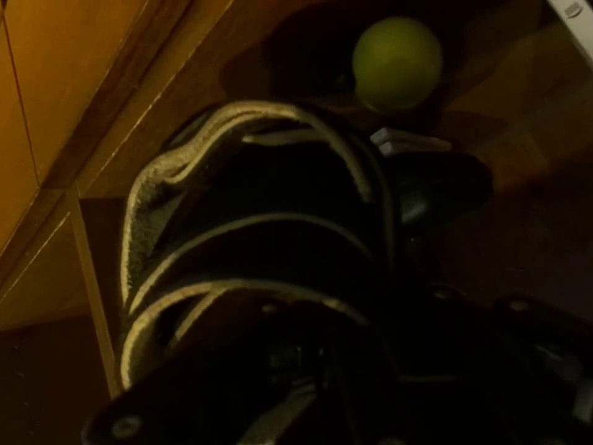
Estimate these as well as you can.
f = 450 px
So how far away from us is pixel (266, 37) in this picture? -> about 17.6cm
Compute the depth of pixel (509, 89) in camera coordinates. -> about 31.9cm
Assess if pixel (57, 113) is at a larger distance from the camera than pixel (112, 404). Answer yes or no. -> yes
